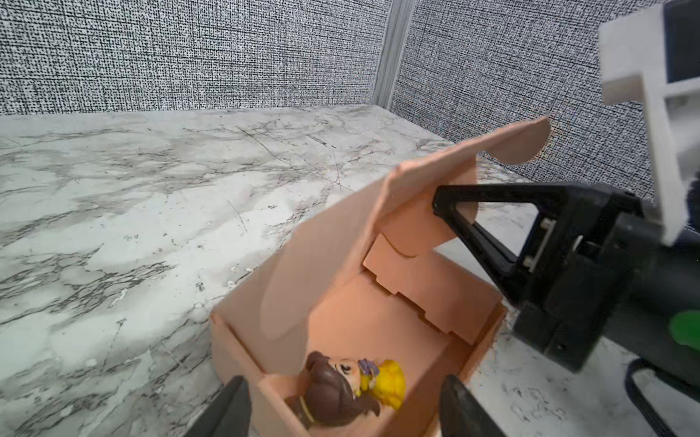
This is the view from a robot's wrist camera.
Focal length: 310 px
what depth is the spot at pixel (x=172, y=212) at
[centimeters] 27.1 cm
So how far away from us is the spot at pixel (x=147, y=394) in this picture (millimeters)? 155 mm
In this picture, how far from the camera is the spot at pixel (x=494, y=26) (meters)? 0.601 m
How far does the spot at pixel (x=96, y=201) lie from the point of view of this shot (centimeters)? 26.2 cm
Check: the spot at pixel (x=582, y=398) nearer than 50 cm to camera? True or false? true
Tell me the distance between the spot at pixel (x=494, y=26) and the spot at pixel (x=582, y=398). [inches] 24.0 in
